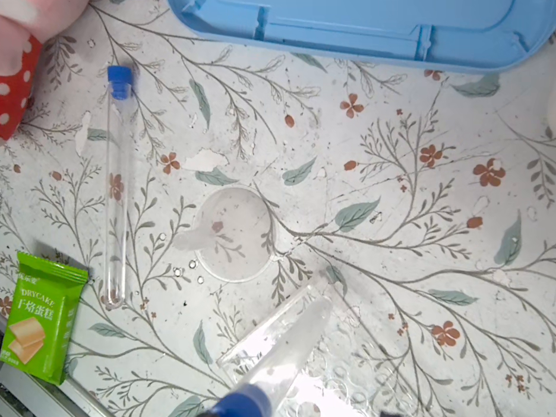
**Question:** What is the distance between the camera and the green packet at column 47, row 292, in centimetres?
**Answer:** about 28.5 cm

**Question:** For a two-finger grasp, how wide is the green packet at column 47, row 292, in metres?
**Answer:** about 0.047 m

